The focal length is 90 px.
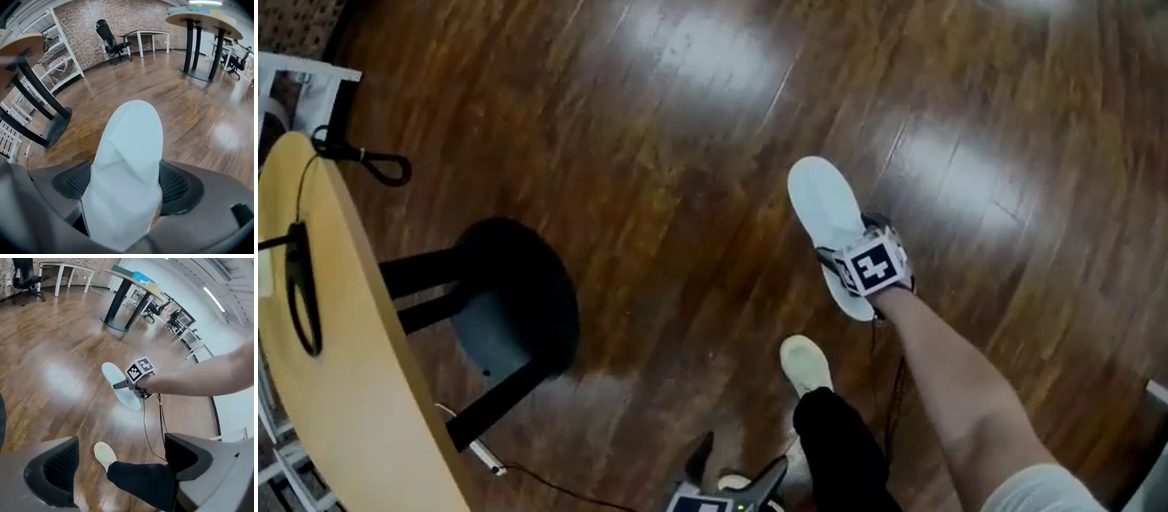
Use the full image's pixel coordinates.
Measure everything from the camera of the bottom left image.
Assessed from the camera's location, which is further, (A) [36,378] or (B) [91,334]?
(B) [91,334]

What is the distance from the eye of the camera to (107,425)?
23.61 inches

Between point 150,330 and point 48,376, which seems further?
point 150,330

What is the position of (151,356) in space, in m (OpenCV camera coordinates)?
(0.414, -0.475, 1.481)

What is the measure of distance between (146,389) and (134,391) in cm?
5.9

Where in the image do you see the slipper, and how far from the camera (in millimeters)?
[112, 374], 514 millimeters

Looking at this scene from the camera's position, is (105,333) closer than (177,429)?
No

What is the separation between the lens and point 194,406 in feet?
4.849

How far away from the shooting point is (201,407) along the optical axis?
65.08 inches

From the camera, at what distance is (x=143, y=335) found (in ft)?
5.964

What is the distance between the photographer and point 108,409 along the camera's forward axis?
66.2cm

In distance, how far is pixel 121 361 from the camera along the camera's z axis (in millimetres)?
1021

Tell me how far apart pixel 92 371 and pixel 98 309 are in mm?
1611

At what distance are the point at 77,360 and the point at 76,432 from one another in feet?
1.947

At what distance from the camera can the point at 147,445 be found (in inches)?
26.52

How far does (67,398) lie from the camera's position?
541 mm

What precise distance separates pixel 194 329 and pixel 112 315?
5.237 m

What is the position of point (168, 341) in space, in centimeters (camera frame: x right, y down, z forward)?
(132.6, -140.3, 269.9)
